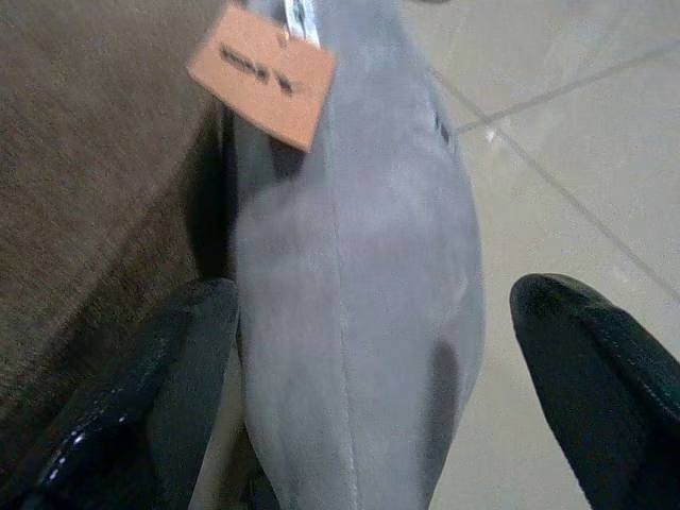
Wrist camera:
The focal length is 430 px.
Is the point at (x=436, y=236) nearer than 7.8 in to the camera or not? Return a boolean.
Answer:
true
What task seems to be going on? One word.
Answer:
Grasping
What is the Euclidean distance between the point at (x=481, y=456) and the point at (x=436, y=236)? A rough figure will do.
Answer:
about 15 in
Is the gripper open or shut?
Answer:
The gripper is open, with its two dark fingers apart.
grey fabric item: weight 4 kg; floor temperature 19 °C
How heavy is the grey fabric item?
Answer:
4 kg
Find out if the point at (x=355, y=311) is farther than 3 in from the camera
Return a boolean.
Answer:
true
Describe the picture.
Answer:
Two dark gripper fingers are on either side of a grey, cushion-like fabric item with an orange tag, next to a brown fabric surface and above a pale tiled floor.
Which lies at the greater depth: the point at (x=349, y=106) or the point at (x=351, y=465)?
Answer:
the point at (x=349, y=106)
